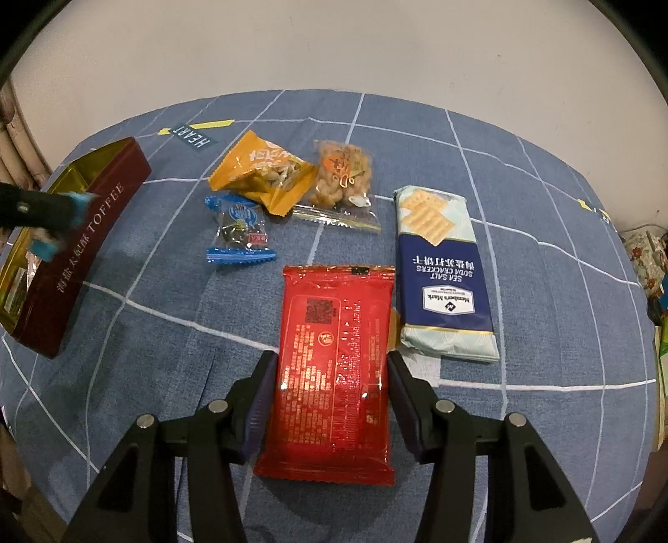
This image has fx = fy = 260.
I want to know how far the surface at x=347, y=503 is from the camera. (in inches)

4 in

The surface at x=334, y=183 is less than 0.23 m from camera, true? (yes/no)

yes

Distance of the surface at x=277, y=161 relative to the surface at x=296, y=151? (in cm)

6 cm

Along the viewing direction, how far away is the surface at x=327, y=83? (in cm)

30 cm

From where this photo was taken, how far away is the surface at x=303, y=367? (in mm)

109 mm

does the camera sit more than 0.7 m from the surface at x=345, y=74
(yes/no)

no

